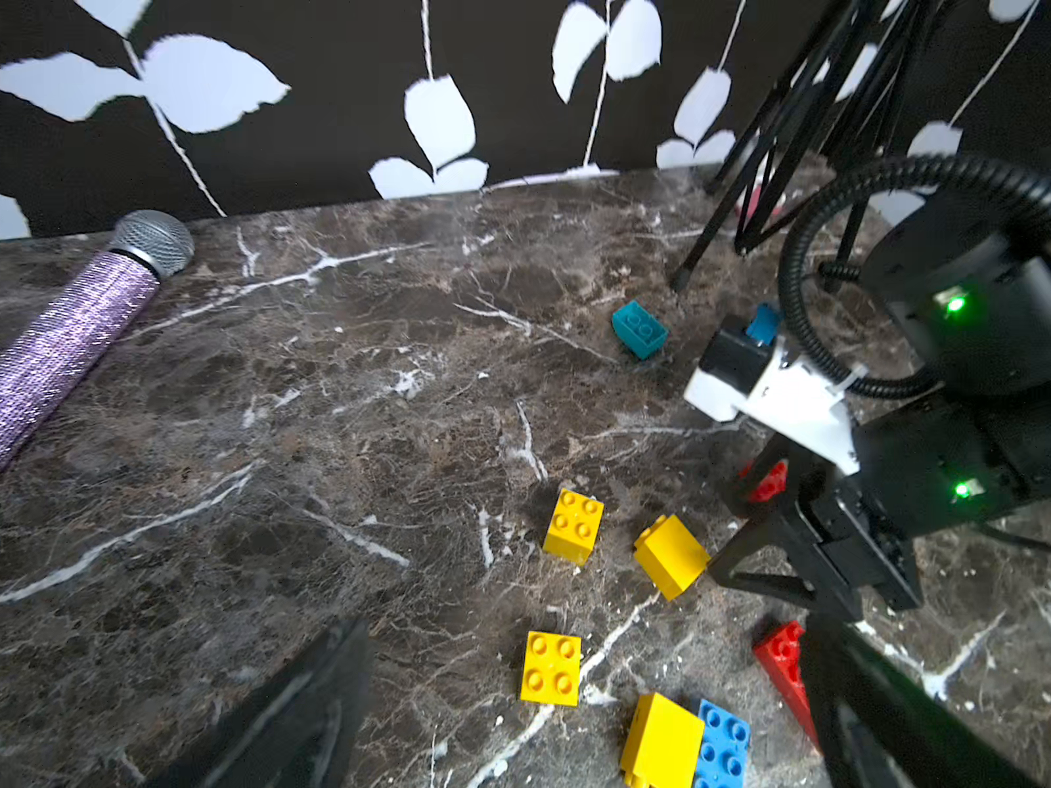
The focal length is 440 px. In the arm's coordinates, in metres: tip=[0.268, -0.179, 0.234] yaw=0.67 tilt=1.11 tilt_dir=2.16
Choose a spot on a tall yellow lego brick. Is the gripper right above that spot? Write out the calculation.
Tall yellow lego brick: pixel (674, 559)
Spot straight below the gripper: (523, 693)
Error right in the image: about 0.098 m
Error up in the image: about 0.073 m
Image right, in the arm's axes = (cos(yaw), sin(yaw)) = (cos(0.67), sin(0.67)) = (0.784, 0.621)
Image up, in the arm's axes = (-sin(yaw), cos(yaw)) = (-0.621, 0.784)
Move = error right * image right + error up * image up = 0.098 * (0.784, 0.621) + 0.073 * (-0.621, 0.784) = (0.031, 0.118) m
Goal = tip + move = (0.268, -0.179) + (0.031, 0.118) = (0.299, -0.061) m
Distance to move = sqrt(0.031^2 + 0.118^2) = 0.122 m
Lined up (within 0.02 m)? 0.122 >= 0.02, so no
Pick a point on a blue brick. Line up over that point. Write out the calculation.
Blue brick: pixel (727, 734)
Spot straight below the gripper: (523, 693)
Error right in the image: about 0.124 m
Error up in the image: about -0.016 m
Image right, in the arm's axes = (cos(yaw), sin(yaw)) = (cos(0.67), sin(0.67)) = (0.784, 0.621)
Image up, in the arm's axes = (-sin(yaw), cos(yaw)) = (-0.621, 0.784)
Move = error right * image right + error up * image up = 0.124 * (0.784, 0.621) + (-0.016) * (-0.621, 0.784) = (0.107, 0.064) m
Goal = tip + move = (0.268, -0.179) + (0.107, 0.064) = (0.375, -0.115) m
Distance to move = sqrt(0.107^2 + 0.064^2) = 0.125 m
Lined up to begin with (within 0.02 m)? 0.125 >= 0.02, so no
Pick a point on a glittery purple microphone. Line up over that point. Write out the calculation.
Glittery purple microphone: pixel (92, 329)
Spot straight below the gripper: (523, 693)
Error right in the image: about -0.335 m
Error up in the image: about 0.209 m
Image right, in the arm's axes = (cos(yaw), sin(yaw)) = (cos(0.67), sin(0.67)) = (0.784, 0.621)
Image up, in the arm's axes = (-sin(yaw), cos(yaw)) = (-0.621, 0.784)
Move = error right * image right + error up * image up = -0.335 * (0.784, 0.621) + 0.209 * (-0.621, 0.784) = (-0.392, -0.044) m
Goal = tip + move = (0.268, -0.179) + (-0.392, -0.044) = (-0.124, -0.223) m
Distance to move = sqrt((-0.392)^2 + (-0.044)^2) = 0.394 m
Lined up to begin with (within 0.02 m)? 0.394 >= 0.02, so no
